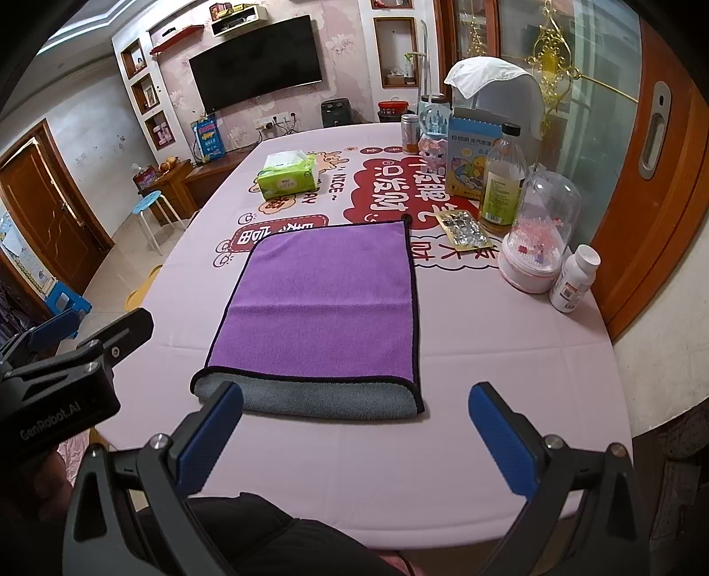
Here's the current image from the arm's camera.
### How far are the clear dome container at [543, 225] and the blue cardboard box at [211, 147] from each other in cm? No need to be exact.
272 centimeters

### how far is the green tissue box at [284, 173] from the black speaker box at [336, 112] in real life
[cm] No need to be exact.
158 centimeters

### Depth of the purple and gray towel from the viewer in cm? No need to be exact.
37 centimeters

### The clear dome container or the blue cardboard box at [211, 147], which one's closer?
The clear dome container

